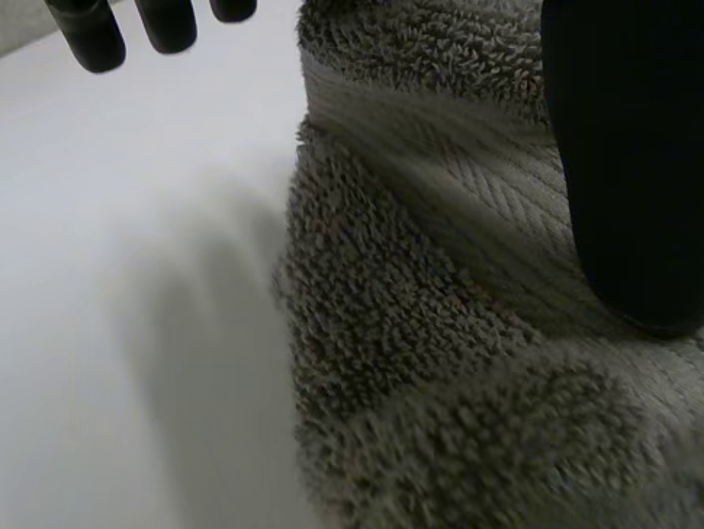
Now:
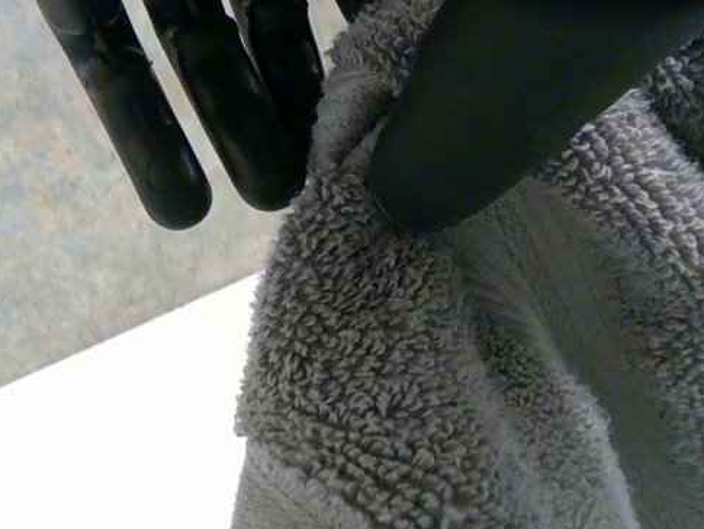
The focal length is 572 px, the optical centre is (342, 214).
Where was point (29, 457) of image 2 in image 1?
out of view
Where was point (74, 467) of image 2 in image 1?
out of view
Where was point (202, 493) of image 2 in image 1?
out of view
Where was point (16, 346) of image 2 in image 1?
out of view
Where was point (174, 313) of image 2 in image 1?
out of view
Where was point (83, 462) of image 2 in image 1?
out of view
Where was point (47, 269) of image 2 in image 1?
out of view
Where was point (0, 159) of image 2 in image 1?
out of view
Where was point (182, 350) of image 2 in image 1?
out of view
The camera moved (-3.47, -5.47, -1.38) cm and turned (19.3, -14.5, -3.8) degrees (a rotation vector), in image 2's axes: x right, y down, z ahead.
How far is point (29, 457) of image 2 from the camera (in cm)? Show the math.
Match in image 1: out of view, so can't triangulate
Depth ≈ 45.8 cm
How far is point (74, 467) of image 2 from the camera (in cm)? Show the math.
Match in image 1: out of view, so can't triangulate
Depth ≈ 43.4 cm
